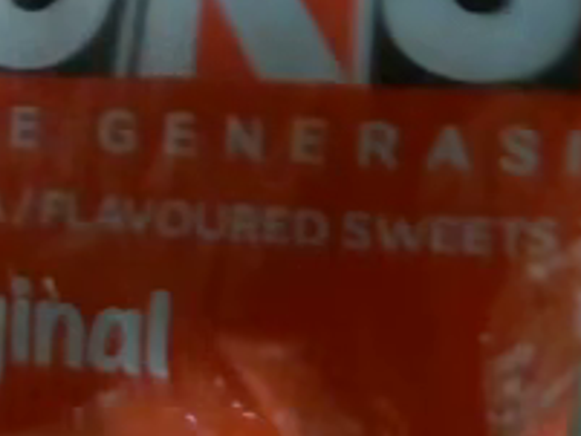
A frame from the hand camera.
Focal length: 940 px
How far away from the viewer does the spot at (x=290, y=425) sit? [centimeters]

The spot at (x=290, y=425) sits about 8.1 cm away.

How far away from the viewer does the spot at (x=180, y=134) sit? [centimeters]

The spot at (x=180, y=134) sits about 7.9 cm away.

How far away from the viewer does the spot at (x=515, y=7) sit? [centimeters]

The spot at (x=515, y=7) sits about 8.0 cm away.

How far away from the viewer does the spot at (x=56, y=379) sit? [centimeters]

The spot at (x=56, y=379) sits about 8.0 cm away.

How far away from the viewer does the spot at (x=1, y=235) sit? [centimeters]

The spot at (x=1, y=235) sits about 8.0 cm away.

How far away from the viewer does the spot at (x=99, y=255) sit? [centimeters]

The spot at (x=99, y=255) sits about 7.9 cm away.

